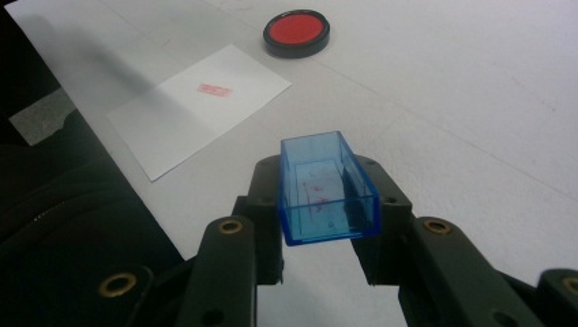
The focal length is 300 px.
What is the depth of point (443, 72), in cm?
26.1
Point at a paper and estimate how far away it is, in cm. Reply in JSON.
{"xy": [169, 123], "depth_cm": 26.4}
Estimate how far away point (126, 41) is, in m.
0.349
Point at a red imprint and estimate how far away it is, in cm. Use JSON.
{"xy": [217, 91], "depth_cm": 28.0}
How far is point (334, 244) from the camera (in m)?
0.185
